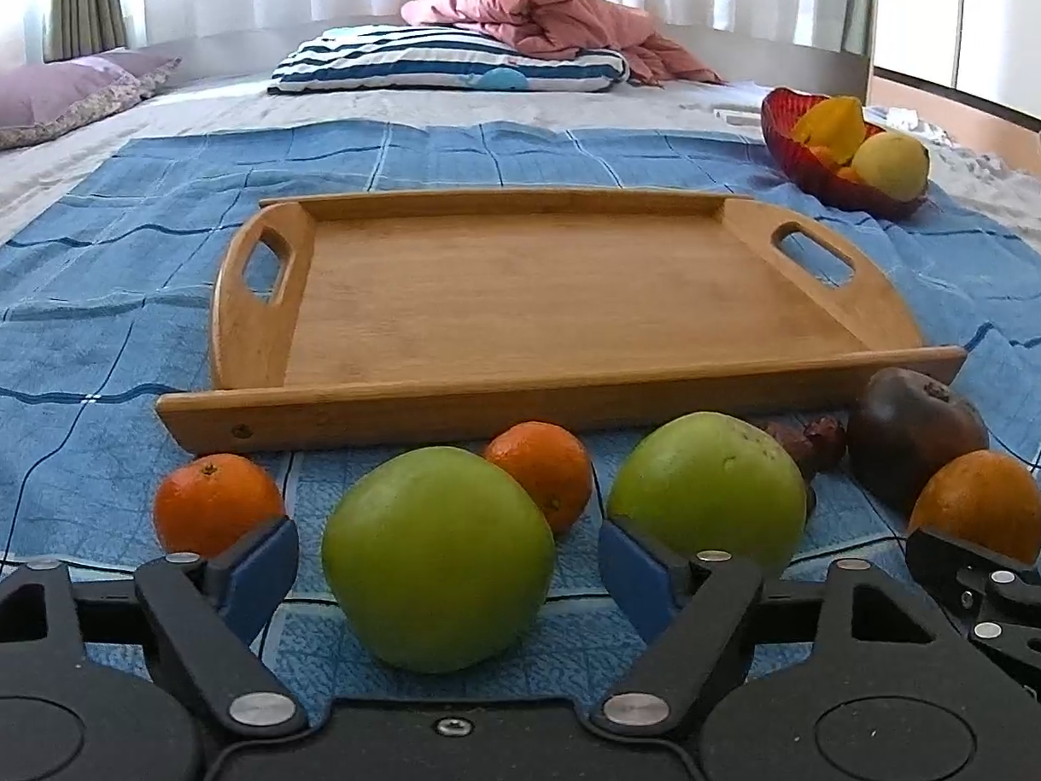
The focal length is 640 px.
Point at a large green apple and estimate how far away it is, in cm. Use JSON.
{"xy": [439, 554], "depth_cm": 13.8}
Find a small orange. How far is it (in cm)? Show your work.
Pixel: (539, 454)
Edge pixels: (512, 427), (584, 506)
Size in pixels = sqrt((584 - 512)**2 + (506 - 427)**2) = 107 px
True size ~ 3.3 cm
Distance from the camera = focal length * true size / size in pixels = 640 * 3.3 / 107 = 19.7 cm
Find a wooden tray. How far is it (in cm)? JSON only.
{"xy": [415, 315], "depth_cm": 31.7}
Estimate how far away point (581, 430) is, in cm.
24.3
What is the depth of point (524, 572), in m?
0.15
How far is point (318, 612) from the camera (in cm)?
17.0
